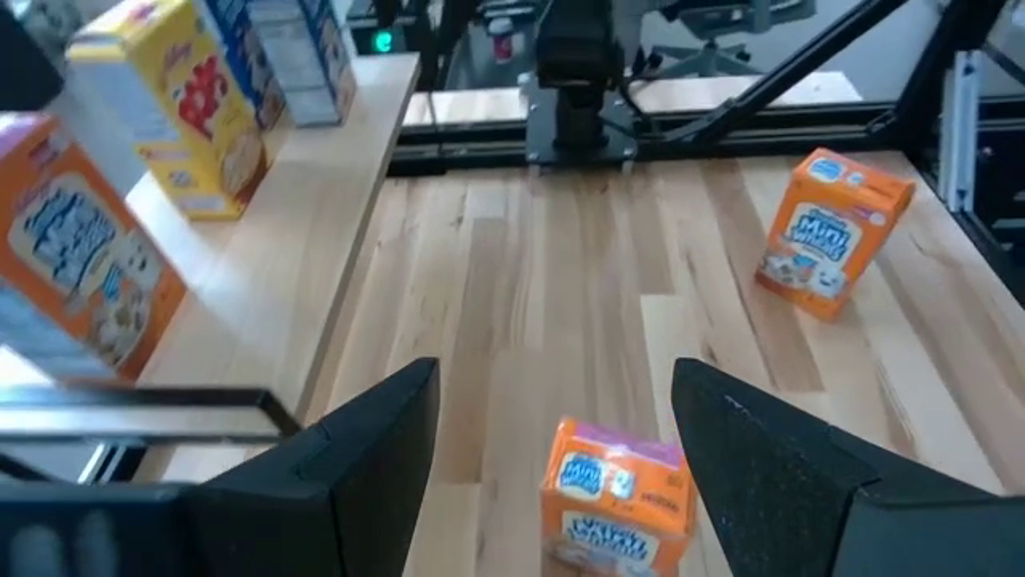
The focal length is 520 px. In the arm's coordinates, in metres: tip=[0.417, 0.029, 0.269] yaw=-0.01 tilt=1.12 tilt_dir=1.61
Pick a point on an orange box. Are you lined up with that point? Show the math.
Orange box: pixel (617, 497)
Spot straight below the gripper: below the image
Error right in the image: about 0.020 m
Error up in the image: about 0.036 m
Image right, in the arm's axes = (cos(yaw), sin(yaw)) = (cos(-0.01), sin(-0.01)) = (1.000, -0.010)
Image up, in the arm's axes = (-sin(yaw), cos(yaw)) = (0.010, 1.000)
Move = error right * image right + error up * image up = 0.020 * (1.000, -0.010) + 0.036 * (0.010, 1.000) = (0.020, 0.036) m
Goal = tip + move = (0.417, 0.029) + (0.020, 0.036) = (0.437, 0.065) m
Distance to move = sqrt(0.020^2 + 0.036^2) = 0.041 m
Lined up (within 0.02 m)? 0.041 >= 0.02, so no
